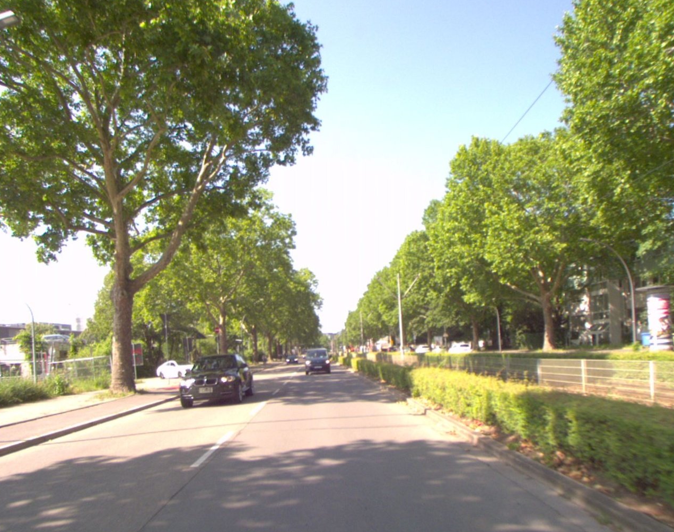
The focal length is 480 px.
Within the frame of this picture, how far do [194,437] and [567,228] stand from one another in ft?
143

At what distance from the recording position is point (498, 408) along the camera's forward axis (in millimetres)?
7070

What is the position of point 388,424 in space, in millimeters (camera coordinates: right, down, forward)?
(1200, 3617, 10633)

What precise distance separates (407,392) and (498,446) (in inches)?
339

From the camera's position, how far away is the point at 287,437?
29.8ft

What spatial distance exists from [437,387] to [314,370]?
74.2ft

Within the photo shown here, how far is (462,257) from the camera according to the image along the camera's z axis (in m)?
47.7

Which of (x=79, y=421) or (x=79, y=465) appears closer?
(x=79, y=465)

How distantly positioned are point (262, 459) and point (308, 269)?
65674 millimetres

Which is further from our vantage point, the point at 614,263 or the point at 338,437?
the point at 614,263

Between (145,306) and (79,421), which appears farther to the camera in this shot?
(145,306)

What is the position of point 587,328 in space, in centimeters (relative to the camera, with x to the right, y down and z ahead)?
(3080, 784, 6012)

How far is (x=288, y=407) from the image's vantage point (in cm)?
1430

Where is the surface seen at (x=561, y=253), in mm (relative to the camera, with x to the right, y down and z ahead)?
(20014, -854, 44891)

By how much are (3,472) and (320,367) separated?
26.0m

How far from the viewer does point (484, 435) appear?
809 centimetres

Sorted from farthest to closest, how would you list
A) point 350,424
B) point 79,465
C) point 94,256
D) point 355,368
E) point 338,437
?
1. point 355,368
2. point 94,256
3. point 350,424
4. point 338,437
5. point 79,465

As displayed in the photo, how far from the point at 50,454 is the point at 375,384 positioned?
47.3 feet

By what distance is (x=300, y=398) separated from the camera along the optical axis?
58.5 feet

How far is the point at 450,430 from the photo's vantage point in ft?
29.8

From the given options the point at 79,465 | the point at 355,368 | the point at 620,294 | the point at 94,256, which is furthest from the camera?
the point at 620,294

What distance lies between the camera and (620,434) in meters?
4.52

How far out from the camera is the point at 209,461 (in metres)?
7.16
